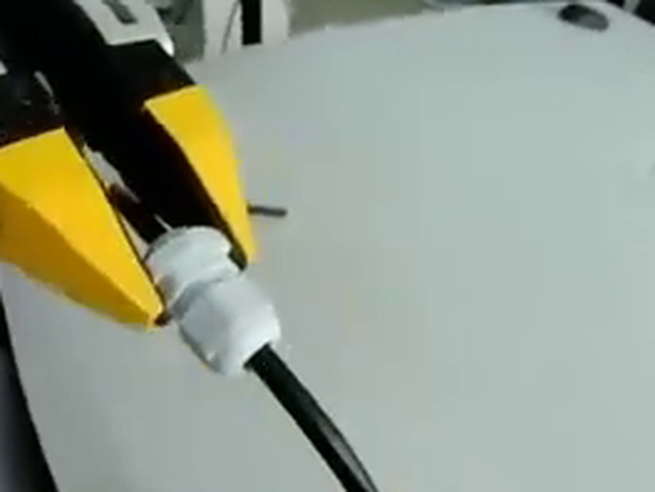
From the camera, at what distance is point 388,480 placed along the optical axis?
0.824 feet

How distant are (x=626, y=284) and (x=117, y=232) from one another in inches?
14.61

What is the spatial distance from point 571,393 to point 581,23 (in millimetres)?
781

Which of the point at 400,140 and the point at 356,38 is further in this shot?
the point at 356,38

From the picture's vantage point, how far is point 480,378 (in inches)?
11.67

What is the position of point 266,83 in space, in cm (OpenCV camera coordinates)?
(-6.9, -18.0, 56.2)

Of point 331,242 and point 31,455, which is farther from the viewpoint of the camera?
point 331,242

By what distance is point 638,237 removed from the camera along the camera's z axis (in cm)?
39.5

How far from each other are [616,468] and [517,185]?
0.869 ft

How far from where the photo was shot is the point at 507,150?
48.1 centimetres

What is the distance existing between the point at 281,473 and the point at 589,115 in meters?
0.522

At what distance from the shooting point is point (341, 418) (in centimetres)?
27.8

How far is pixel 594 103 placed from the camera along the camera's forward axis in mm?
579

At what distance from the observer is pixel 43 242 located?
97 mm

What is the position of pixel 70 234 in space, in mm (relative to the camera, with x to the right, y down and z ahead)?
(-51, -3, 95)

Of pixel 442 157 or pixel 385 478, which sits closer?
pixel 385 478

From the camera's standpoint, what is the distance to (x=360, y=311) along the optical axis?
334 mm

